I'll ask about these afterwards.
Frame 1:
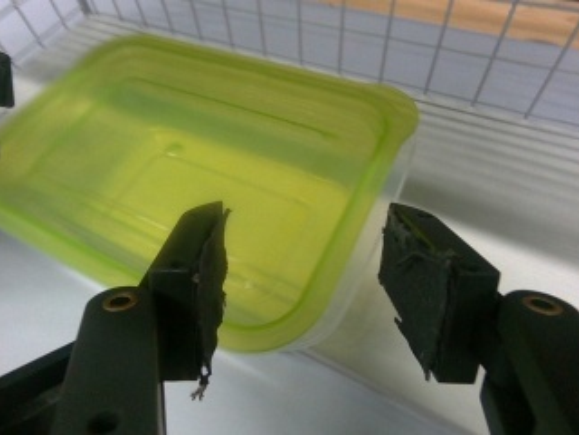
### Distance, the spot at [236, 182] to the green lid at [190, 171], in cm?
2.6

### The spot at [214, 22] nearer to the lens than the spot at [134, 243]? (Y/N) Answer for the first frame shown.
N

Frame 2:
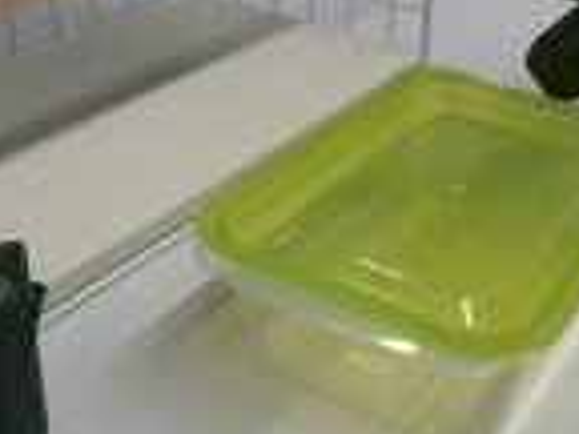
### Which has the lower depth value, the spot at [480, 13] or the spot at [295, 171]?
spot at [295, 171]

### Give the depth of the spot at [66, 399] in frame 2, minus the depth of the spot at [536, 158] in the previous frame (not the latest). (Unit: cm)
7.1

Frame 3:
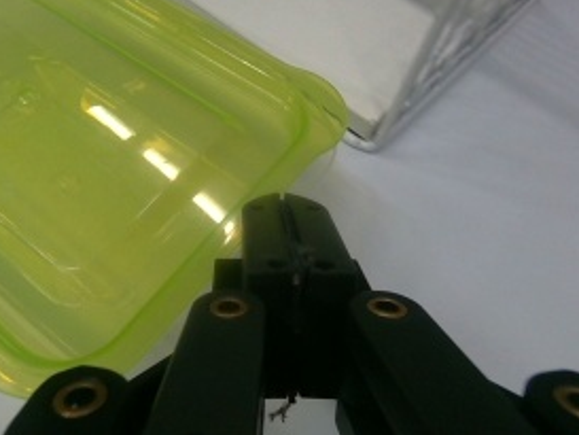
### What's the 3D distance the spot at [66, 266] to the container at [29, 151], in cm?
5.2

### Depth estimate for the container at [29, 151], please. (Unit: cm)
16.5

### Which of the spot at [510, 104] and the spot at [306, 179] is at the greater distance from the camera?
spot at [510, 104]

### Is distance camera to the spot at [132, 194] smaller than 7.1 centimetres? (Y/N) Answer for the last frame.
N

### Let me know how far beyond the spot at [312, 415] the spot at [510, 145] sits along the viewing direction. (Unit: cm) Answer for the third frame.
6.6

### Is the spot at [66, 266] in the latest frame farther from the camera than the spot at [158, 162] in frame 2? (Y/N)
N

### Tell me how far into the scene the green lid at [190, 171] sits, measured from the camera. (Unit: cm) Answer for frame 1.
20.2

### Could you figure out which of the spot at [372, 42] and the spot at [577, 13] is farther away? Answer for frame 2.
spot at [372, 42]

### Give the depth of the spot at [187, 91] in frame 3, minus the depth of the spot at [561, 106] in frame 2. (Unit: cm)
-14.1

